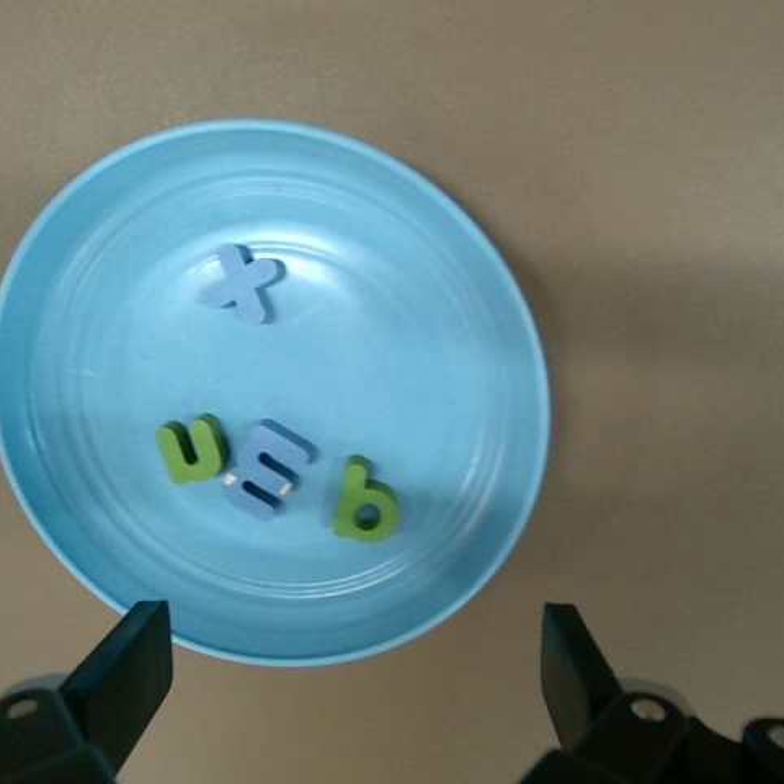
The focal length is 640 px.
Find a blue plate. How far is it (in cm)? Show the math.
Position in the image: (396, 355)
Opposite edges: (267, 121), (267, 663)
Span in the image = 663 - 121 = 542 px
True span ≈ 19.7 cm
Distance = focal length · true span / span in the image = 640 · 19.7 / 542 = 23.3 cm
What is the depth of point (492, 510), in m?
0.23
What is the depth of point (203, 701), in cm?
28.9
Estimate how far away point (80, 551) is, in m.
0.25
